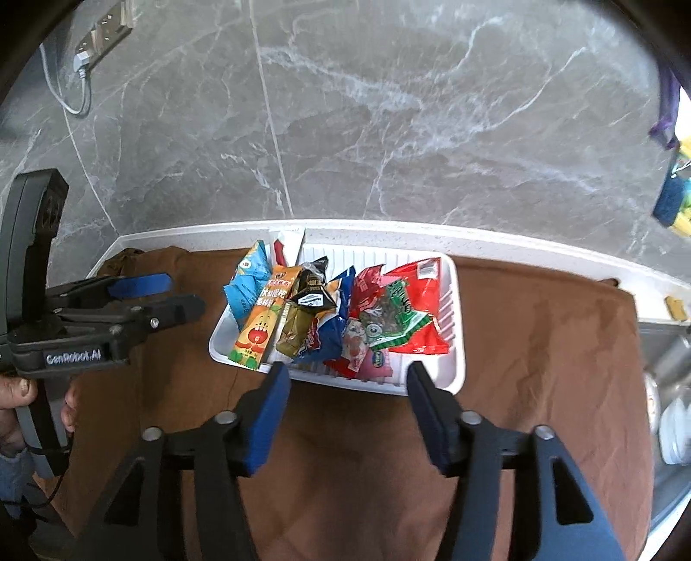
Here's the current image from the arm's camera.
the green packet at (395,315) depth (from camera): 26 centimetres
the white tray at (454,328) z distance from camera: 26 centimetres
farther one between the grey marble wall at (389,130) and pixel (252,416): the grey marble wall at (389,130)
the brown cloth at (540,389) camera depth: 23 centimetres
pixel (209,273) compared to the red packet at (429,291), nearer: the red packet at (429,291)
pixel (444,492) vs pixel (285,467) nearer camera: pixel (444,492)
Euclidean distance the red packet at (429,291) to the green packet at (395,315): 6 centimetres
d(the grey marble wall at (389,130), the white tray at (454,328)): 23 centimetres
